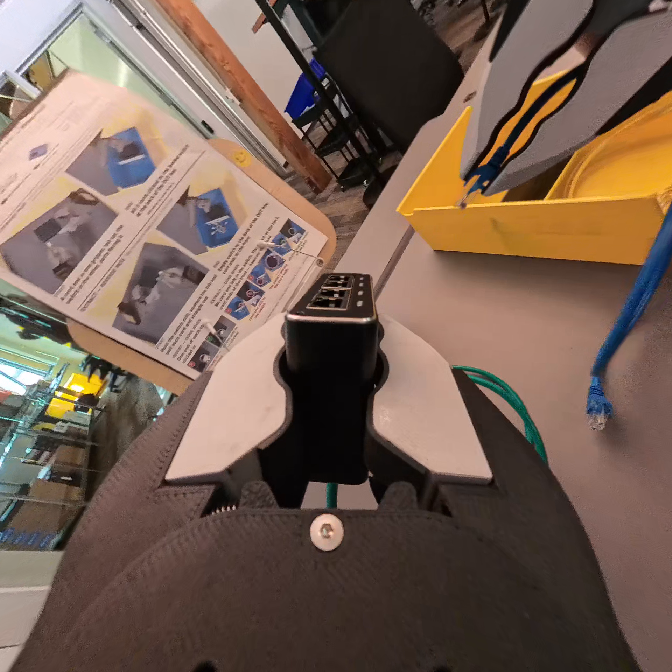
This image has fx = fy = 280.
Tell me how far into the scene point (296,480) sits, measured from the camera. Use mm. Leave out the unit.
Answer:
95
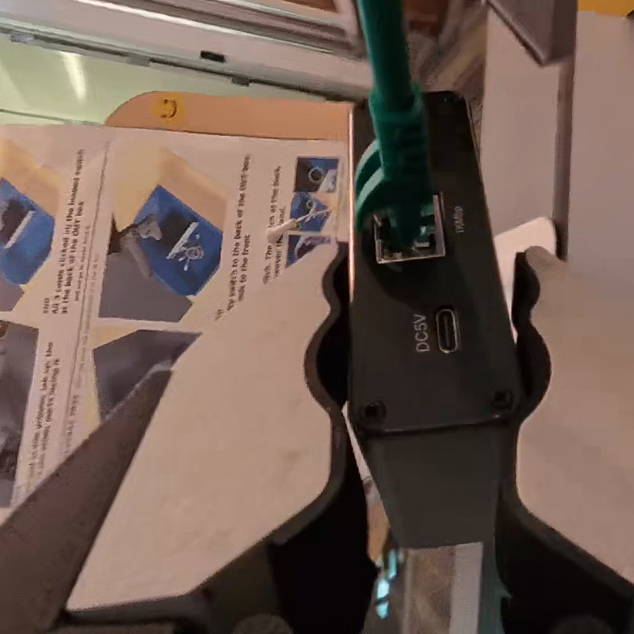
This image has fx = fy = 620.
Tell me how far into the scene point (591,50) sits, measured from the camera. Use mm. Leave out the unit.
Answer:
432
